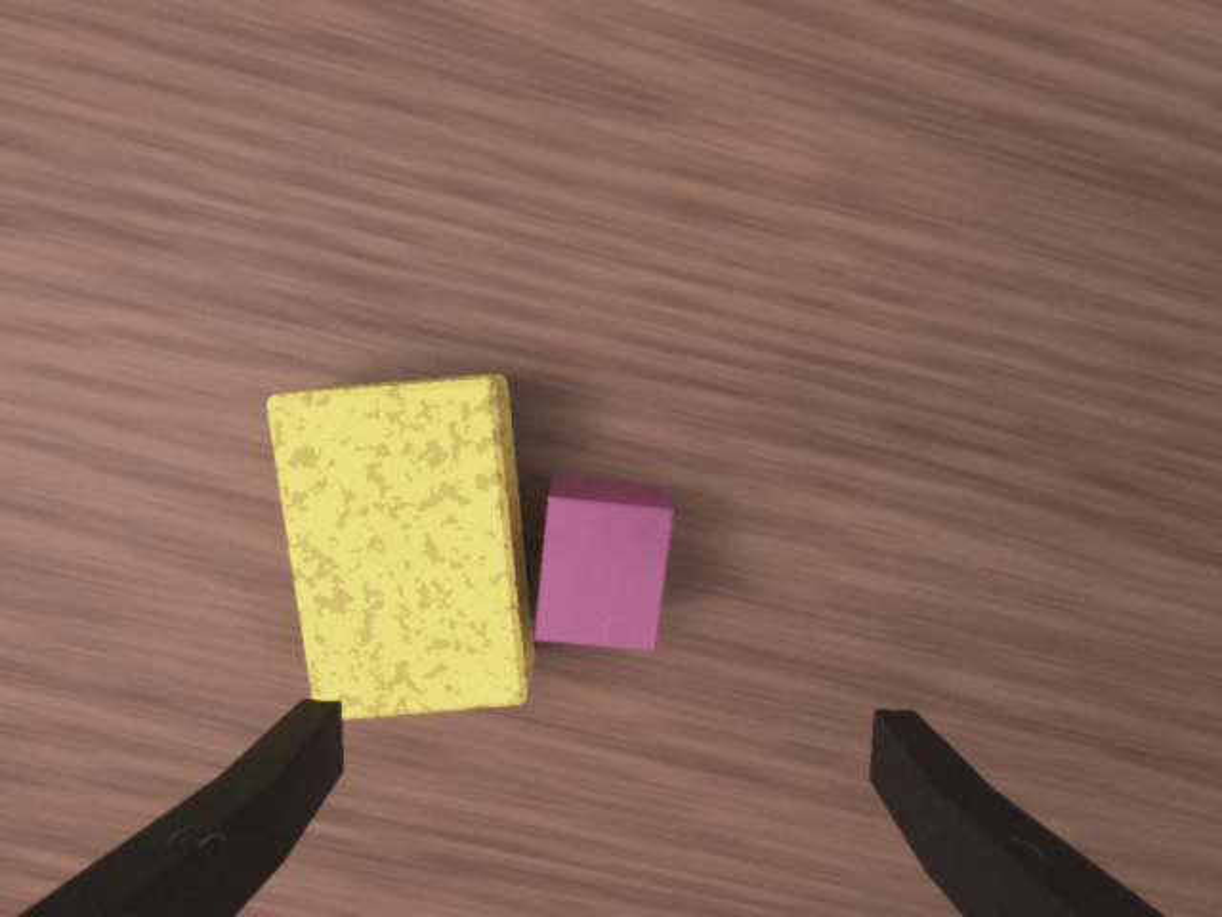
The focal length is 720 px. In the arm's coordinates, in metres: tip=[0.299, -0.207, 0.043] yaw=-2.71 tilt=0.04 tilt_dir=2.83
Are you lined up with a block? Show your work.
Block: at (604, 562)
Where the gripper would land: (601, 588)
Error right in the image: about 0.001 m
Error up in the image: about 0.007 m
Image right, in the arm's axes = (cos(yaw), sin(yaw)) = (cos(-2.71), sin(-2.71)) = (-0.908, -0.418)
Image up, in the arm's axes = (-sin(yaw), cos(yaw)) = (0.418, -0.908)
Move = error right * image right + error up * image up = 0.001 * (-0.908, -0.418) + 0.007 * (0.418, -0.908) = (0.002, -0.007) m
New position = tip + move = (0.299, -0.207) + (0.002, -0.007) = (0.301, -0.214) m
Length of the move = sqrt(0.002^2 + (-0.007)^2) = 0.007 m
Lined up (within 0.02 m)? 0.007 < 0.02, so yes
